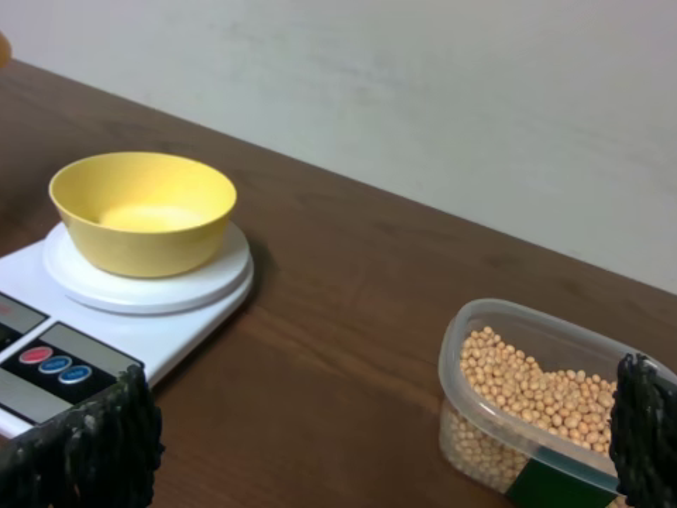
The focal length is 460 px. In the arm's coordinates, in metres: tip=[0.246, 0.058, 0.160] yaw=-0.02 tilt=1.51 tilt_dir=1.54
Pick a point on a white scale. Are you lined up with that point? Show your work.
White scale: at (44, 323)
Going straight down, the gripper lands: below the picture
Offset right in the picture ≈ -0.181 m
Offset up in the picture ≈ 0.157 m
Picture right, in the arm's axes = (cos(yaw), sin(yaw)) = (cos(-0.02), sin(-0.02)) = (1.000, -0.020)
Picture up, in the arm's axes = (-sin(yaw), cos(yaw)) = (0.020, 1.000)
Move = offset right * picture right + offset up * picture up = -0.181 * (1.000, -0.020) + 0.157 * (0.020, 1.000) = (-0.178, 0.161) m
New position = tip + move = (0.246, 0.058) + (-0.178, 0.161) = (0.068, 0.219) m
Length of the move = sqrt((-0.178)^2 + 0.161^2) = 0.240 m
Lined up (within 0.02 m)? 0.240 >= 0.02, so no
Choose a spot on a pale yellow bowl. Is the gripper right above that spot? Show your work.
Pale yellow bowl: at (144, 203)
Going straight down, the gripper lands: below the picture
Offset right in the picture ≈ -0.166 m
Offset up in the picture ≈ 0.263 m
Picture right, in the arm's axes = (cos(yaw), sin(yaw)) = (cos(-0.02), sin(-0.02)) = (1.000, -0.020)
Picture up, in the arm's axes = (-sin(yaw), cos(yaw)) = (0.020, 1.000)
Move = offset right * picture right + offset up * picture up = -0.166 * (1.000, -0.020) + 0.263 * (0.020, 1.000) = (-0.161, 0.266) m
New position = tip + move = (0.246, 0.058) + (-0.161, 0.266) = (0.085, 0.324) m
Length of the move = sqrt((-0.161)^2 + 0.266^2) = 0.311 m
Lined up (within 0.02 m)? 0.311 >= 0.02, so no
